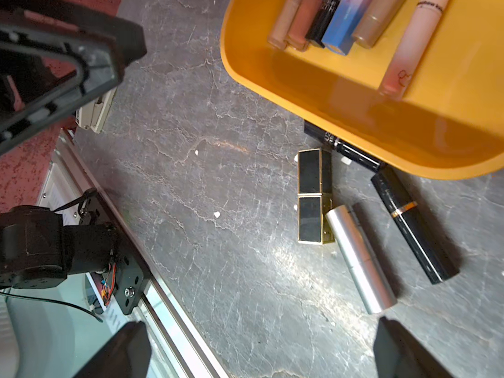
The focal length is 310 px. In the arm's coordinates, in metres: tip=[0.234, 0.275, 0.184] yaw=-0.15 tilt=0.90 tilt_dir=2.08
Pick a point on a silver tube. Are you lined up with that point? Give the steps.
Silver tube: pixel (374, 288)
Where the gripper would land, going straight down: (399, 279)
Offset right in the picture: about -0.012 m
Offset up in the picture: about -0.005 m
Picture right, in the arm's axes = (cos(yaw), sin(yaw)) = (cos(-0.15), sin(-0.15)) = (0.989, -0.149)
Picture up, in the arm's axes = (-sin(yaw), cos(yaw)) = (0.149, 0.989)
Move = offset right * picture right + offset up * picture up = -0.012 * (0.989, -0.149) + (-0.005) * (0.149, 0.989) = (-0.013, -0.003) m
Goal = tip + move = (0.234, 0.275) + (-0.013, -0.003) = (0.221, 0.272) m
Distance to move = sqrt((-0.013)^2 + (-0.003)^2) = 0.013 m
Lined up (within 0.02 m)? 0.013 < 0.02, so yes
